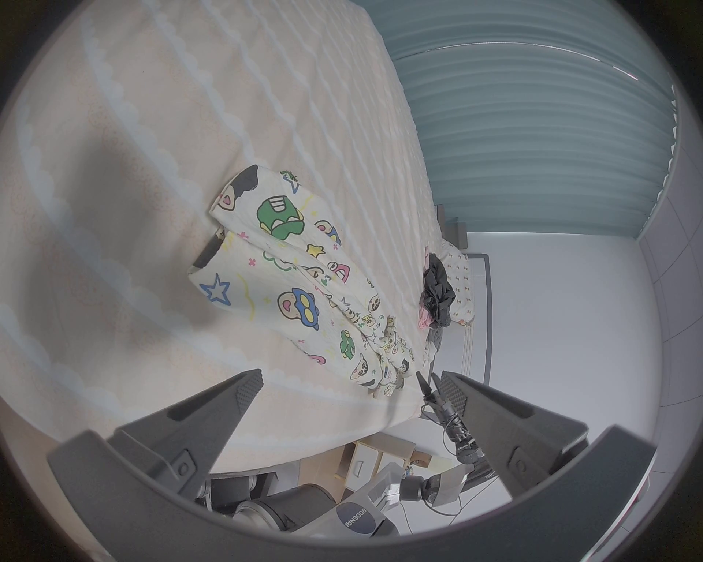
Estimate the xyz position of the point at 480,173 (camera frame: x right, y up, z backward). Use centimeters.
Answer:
(103.4, 85.8, -120.5)

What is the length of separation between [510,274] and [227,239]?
78.28 inches

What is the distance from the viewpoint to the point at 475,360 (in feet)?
3.956

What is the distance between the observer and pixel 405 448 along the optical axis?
105.2 centimetres

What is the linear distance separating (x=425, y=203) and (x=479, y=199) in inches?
37.49

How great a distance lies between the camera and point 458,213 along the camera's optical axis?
1.735 m

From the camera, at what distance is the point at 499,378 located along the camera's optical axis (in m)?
1.081

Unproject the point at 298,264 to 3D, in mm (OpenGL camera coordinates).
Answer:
(-53, 17, -189)

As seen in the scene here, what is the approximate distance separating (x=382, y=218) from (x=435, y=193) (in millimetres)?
1463

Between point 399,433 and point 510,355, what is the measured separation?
3.464 feet

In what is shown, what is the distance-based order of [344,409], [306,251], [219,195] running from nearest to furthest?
[219,195] < [306,251] < [344,409]

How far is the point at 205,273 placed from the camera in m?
0.114

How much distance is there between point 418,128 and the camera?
1079 mm

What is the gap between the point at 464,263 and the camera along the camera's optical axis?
152.5 centimetres

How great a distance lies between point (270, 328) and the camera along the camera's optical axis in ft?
0.529

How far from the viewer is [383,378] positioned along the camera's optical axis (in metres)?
0.379

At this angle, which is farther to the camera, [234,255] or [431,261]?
[431,261]

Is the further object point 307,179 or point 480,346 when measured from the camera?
point 480,346

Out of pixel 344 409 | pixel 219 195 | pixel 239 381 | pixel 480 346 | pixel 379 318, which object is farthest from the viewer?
pixel 480 346

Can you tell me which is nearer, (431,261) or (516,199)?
(431,261)

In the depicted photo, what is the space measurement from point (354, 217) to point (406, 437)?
1.666 m

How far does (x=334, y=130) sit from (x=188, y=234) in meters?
0.275

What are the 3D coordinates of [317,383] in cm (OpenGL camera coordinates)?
(-4.6, -14.2, -24.3)
